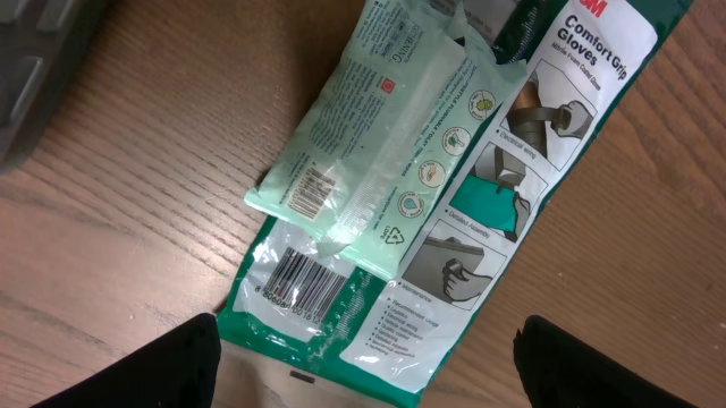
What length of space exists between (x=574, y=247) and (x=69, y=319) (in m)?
0.30

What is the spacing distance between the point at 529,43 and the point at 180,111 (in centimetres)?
17.4

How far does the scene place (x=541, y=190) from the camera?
20.7cm

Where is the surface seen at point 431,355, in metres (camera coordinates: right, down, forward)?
(0.039, 0.090, 0.219)

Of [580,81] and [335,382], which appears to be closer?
[580,81]

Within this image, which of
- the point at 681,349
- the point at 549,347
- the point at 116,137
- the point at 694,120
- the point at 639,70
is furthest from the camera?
the point at 681,349

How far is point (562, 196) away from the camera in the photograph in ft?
0.72

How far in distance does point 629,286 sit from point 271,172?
0.795ft

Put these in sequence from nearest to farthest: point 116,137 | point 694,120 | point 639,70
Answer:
point 116,137 < point 639,70 < point 694,120

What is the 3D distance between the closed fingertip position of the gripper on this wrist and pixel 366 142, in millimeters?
89

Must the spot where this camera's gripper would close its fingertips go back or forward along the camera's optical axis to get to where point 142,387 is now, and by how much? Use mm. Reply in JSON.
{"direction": "back", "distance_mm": 29}

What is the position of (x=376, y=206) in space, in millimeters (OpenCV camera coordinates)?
(5, 1, 171)

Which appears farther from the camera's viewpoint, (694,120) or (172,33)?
(694,120)

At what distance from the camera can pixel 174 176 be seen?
18.7 cm

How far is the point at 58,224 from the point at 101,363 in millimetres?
83

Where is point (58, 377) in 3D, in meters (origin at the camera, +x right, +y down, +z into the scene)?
(-0.172, 0.097, 0.205)

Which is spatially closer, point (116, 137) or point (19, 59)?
point (19, 59)

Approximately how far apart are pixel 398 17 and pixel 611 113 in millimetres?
145

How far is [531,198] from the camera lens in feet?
0.67

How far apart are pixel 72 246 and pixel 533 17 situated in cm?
26.0

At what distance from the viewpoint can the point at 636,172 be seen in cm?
22.4

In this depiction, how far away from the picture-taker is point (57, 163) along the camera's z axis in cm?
17.7

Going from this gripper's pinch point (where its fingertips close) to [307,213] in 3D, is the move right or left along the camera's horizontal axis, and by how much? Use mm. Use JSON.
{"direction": "left", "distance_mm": 26}

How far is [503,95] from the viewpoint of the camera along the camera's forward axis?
161 millimetres

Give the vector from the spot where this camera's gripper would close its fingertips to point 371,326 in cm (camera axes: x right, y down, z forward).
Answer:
(0.4, 3.5, 11.0)

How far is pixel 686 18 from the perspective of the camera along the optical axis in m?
0.20

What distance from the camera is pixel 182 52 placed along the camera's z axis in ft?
0.57
